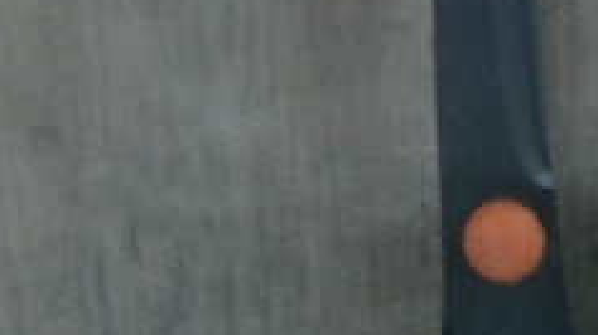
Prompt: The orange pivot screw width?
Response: 1.0 cm

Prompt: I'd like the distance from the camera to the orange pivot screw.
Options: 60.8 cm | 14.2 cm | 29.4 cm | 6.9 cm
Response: 14.2 cm

